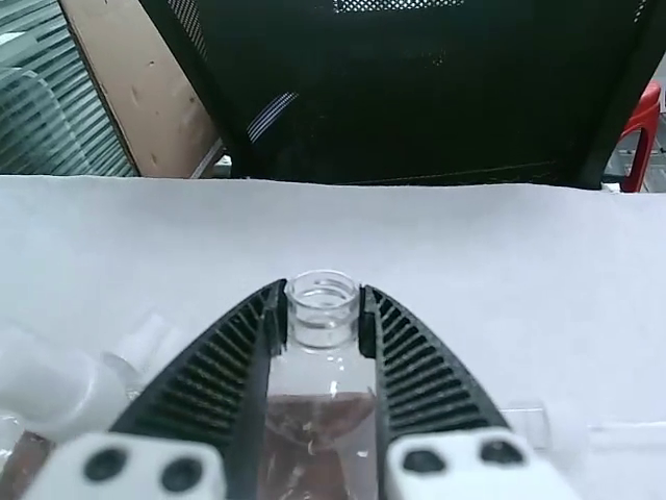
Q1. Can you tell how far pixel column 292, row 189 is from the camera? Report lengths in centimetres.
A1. 44.7

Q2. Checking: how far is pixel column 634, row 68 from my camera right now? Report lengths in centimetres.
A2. 37.0

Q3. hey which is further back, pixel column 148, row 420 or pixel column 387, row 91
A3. pixel column 387, row 91

